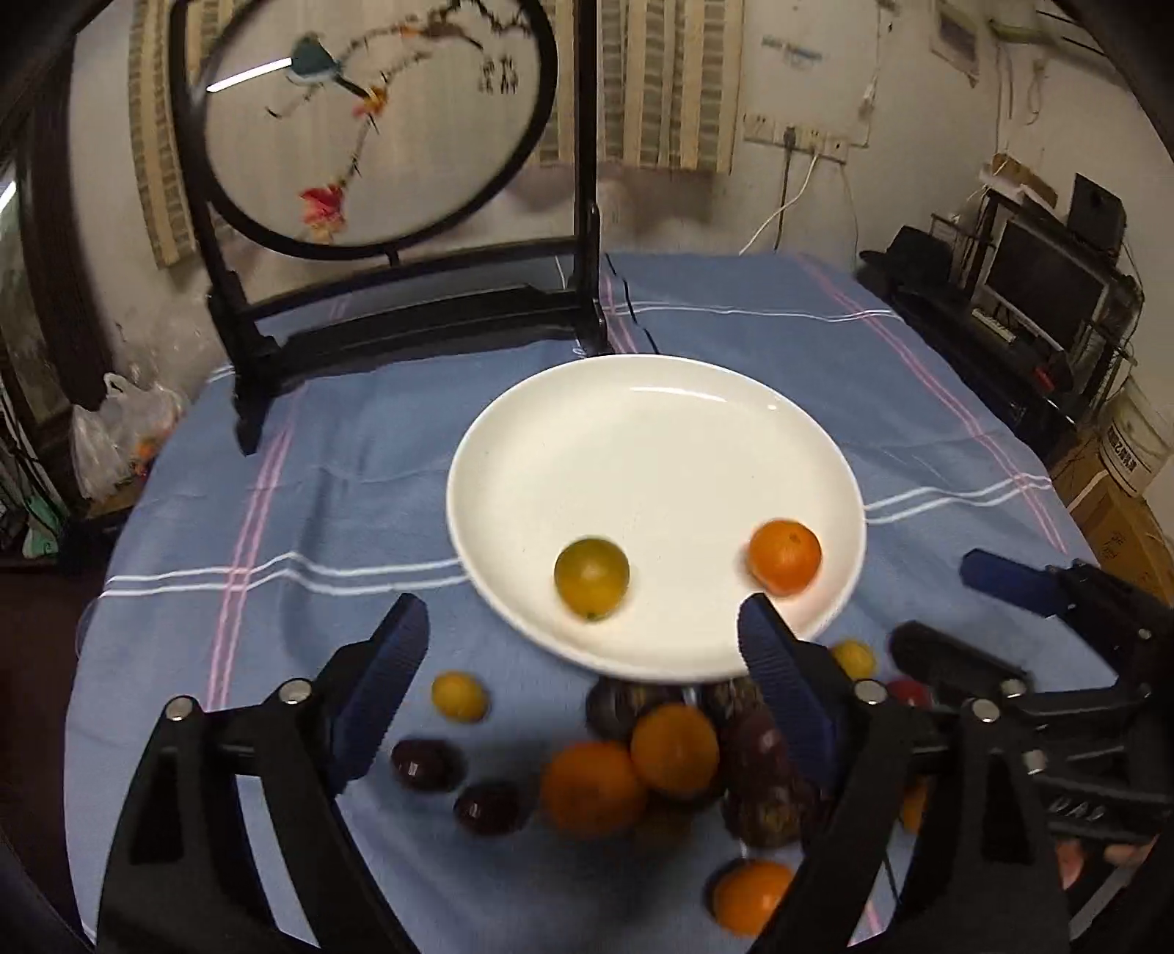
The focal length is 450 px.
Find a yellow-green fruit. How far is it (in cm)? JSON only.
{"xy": [591, 577], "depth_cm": 20.8}
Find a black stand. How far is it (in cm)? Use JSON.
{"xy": [366, 124], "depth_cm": 23.4}
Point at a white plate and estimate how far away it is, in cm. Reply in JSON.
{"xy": [660, 410], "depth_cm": 33.7}
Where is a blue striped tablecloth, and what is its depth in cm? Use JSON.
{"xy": [880, 366], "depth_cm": 41.0}
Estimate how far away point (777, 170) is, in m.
0.874
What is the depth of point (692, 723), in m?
0.152
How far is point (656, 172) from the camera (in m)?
0.880
